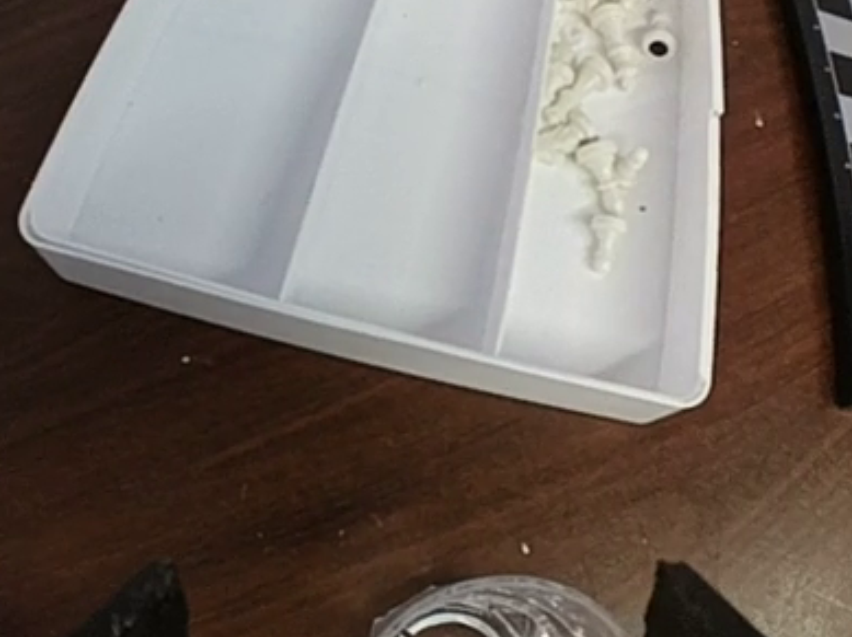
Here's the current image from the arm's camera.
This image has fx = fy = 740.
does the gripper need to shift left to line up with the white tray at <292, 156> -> yes
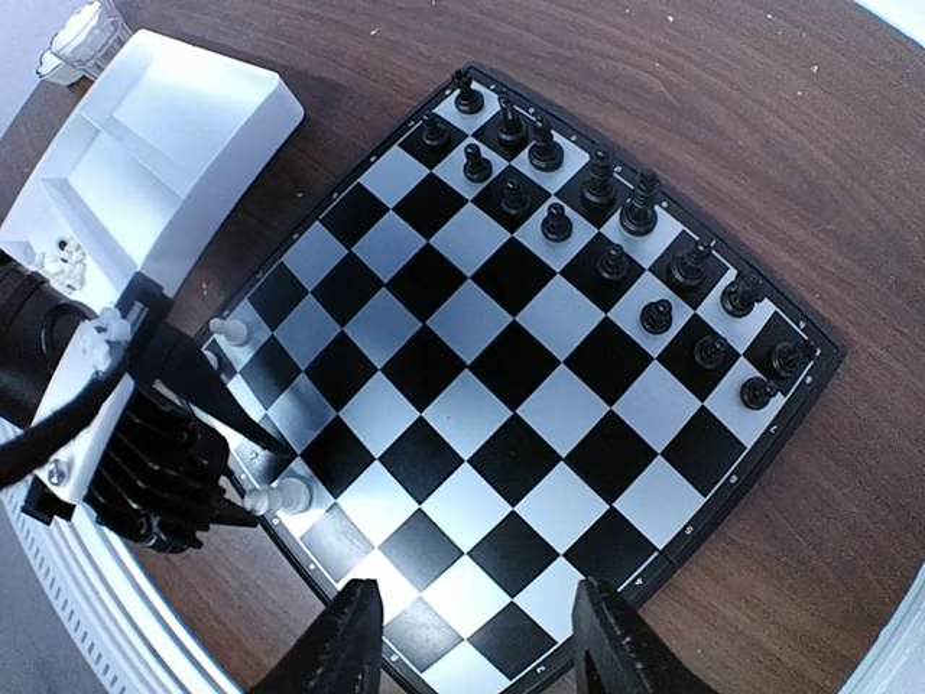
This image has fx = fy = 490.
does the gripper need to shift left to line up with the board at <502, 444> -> no
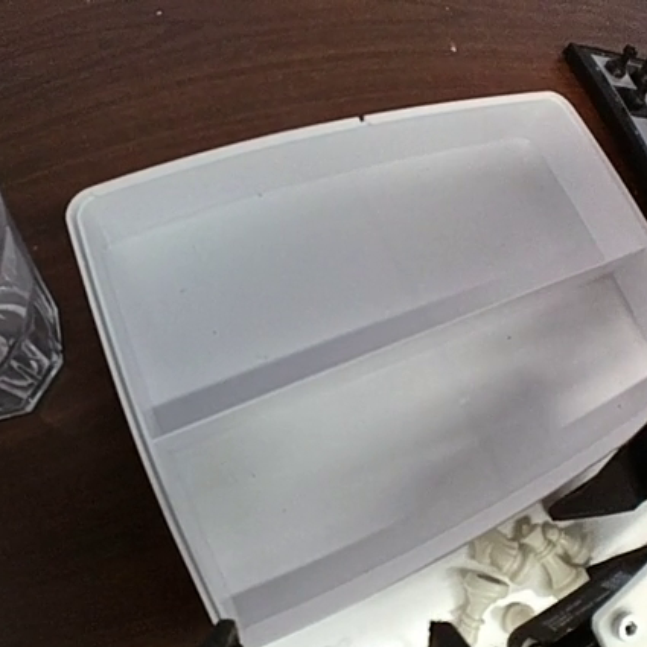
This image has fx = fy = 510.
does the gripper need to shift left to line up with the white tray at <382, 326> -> no
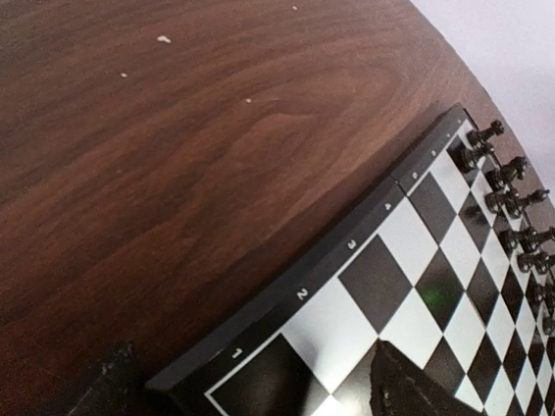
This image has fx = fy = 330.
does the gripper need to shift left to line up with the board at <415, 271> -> no
